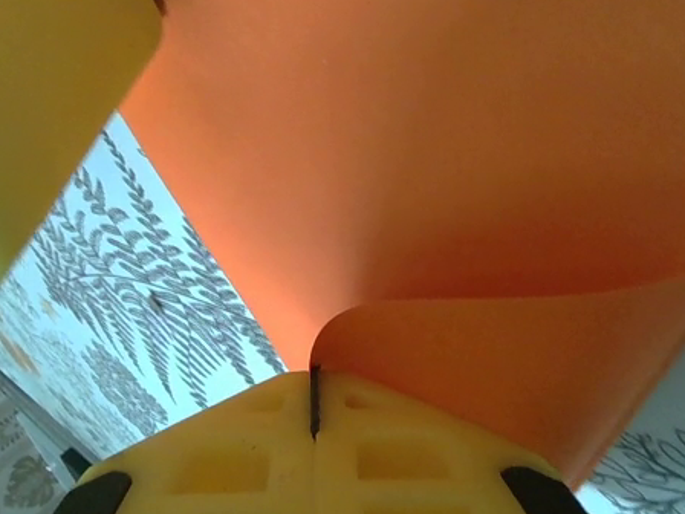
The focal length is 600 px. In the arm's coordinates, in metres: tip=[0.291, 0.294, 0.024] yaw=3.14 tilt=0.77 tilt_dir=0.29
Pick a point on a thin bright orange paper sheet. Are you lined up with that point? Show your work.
Thin bright orange paper sheet: at (447, 104)
Where the gripper would land if lowered vertically: (368, 346)
Error right in the image ~ 0.008 m
Error up in the image ~ 0.051 m
Image right, in the arm's axes = (cos(yaw), sin(yaw)) = (cos(3.14), sin(3.14)) = (-1.000, 0.002)
Image up, in the arm's axes = (-sin(yaw), cos(yaw)) = (-0.002, -1.000)
Move = error right * image right + error up * image up = 0.008 * (-1.000, 0.002) + 0.051 * (-0.002, -1.000) = (-0.008, -0.051) m
Goal = tip + move = (0.291, 0.294) + (-0.008, -0.051) = (0.283, 0.243) m
Distance to move = sqrt((-0.008)**2 + (-0.051)**2) = 0.052 m
Lined up (within 0.02 m)? 0.052 >= 0.02, so no
